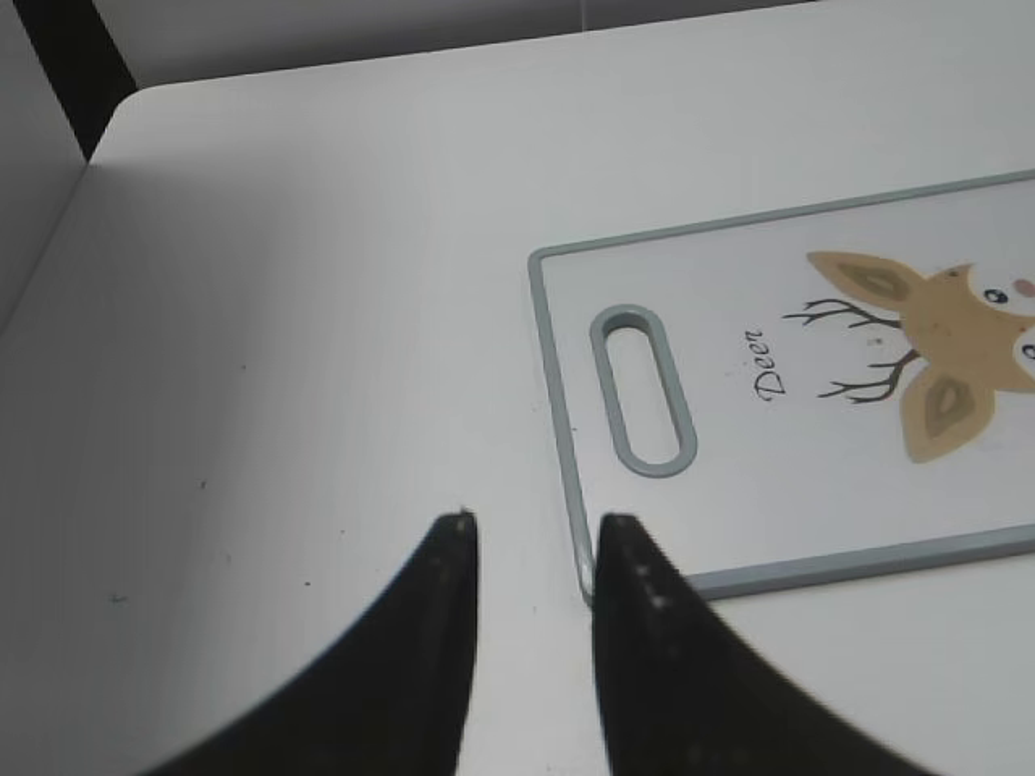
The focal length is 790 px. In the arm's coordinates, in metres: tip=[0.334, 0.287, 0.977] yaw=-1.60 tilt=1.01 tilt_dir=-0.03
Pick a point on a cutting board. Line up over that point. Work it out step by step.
Cutting board: at (777, 534)
Where the gripper would land: below the image
Gap right in the image: about 0.110 m
Gap up in the image: about 0.109 m
Image right, in the arm's axes = (cos(yaw), sin(yaw)) = (cos(-1.60), sin(-1.60)) = (-0.029, -1.000)
Image up, in the arm's axes = (-sin(yaw), cos(yaw)) = (1.000, -0.029)
Move = gap right * image right + gap up * image up = 0.110 * (-0.029, -1.000) + 0.109 * (1.000, -0.029) = (0.106, -0.113) m
Target = tip + move = (0.334, 0.287) + (0.106, -0.113) = (0.440, 0.174) m
Distance to move = sqrt(0.106^2 + (-0.113)^2) = 0.155 m
Lined up before the move (within 0.02 m)? 0.155 >= 0.02, so no
